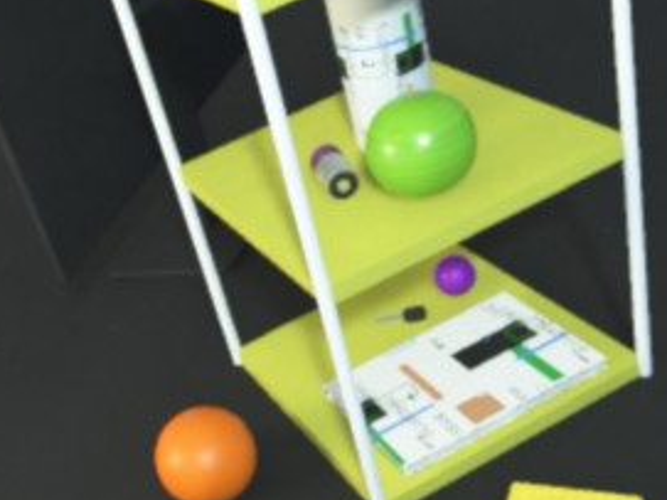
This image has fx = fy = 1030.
[request] Would you say the spot at (422,439) is behind the monitor at (75,48), depth-wise, from the camera's view? Answer yes or no.
[reply] no
[request] How far into the scene is the bottle at (377,38), counting from the camera?
[reply] 770 millimeters
[request] what is distance of the book at (463,380) to the camera
[reply] 873 millimeters
[request] Which is closer to the camera if you compare the spot at (340,370) and the spot at (503,311)?
[reply] the spot at (340,370)
[request] How far away does the spot at (316,178) sit from the point where this was shot?
[reply] 815 millimeters
[request] Distance of the spot at (338,447) from the lens?
[reply] 850 millimeters
[request] Can you tell how far the spot at (392,402) is from the camera?
[reply] 867 millimeters
